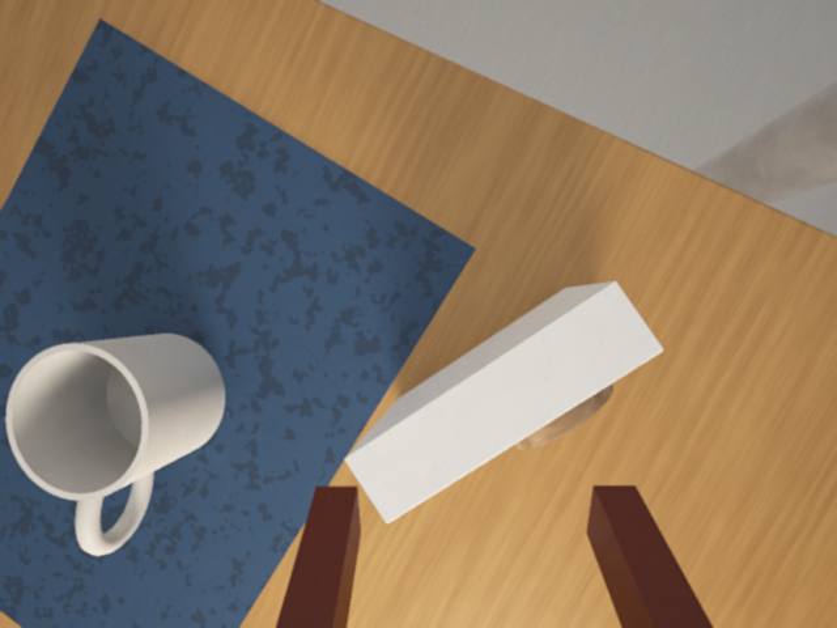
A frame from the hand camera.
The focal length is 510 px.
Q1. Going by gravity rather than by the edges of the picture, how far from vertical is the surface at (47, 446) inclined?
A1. Roughly 0 deg

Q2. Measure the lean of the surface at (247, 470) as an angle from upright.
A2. Roughly 90 deg

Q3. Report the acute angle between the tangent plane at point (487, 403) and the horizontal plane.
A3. Roughly 0 deg

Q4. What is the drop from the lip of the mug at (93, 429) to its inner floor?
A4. Roughly 6 centimeters

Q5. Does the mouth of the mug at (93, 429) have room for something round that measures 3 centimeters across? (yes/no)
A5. Yes

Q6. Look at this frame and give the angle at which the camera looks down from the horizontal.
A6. Roughly 82 deg

